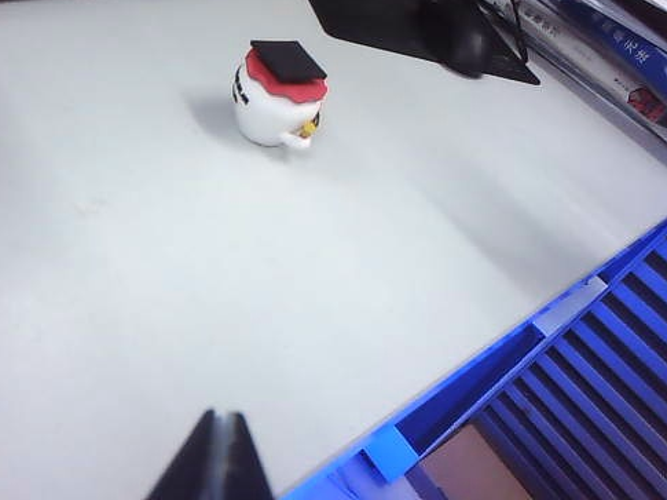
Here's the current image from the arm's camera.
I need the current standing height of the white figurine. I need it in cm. 5.5
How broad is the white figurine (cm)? 5.3
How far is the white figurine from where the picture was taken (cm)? 34.7
